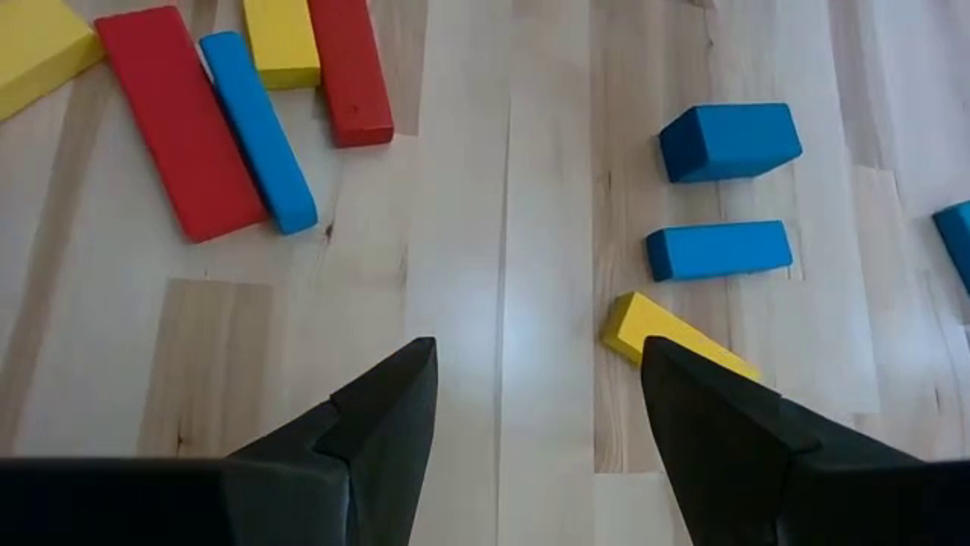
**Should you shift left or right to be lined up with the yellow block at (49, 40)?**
Left.

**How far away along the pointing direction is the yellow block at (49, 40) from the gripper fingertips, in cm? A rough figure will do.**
10 centimeters.

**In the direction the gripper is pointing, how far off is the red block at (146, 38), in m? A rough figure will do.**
0.11 meters.

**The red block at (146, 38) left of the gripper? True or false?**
True.

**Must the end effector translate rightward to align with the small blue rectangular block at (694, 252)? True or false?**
True.

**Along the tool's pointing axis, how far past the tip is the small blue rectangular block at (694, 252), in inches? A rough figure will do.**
5 inches.

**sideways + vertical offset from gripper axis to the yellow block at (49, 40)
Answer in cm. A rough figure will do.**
17 centimeters left, 7 centimeters up.

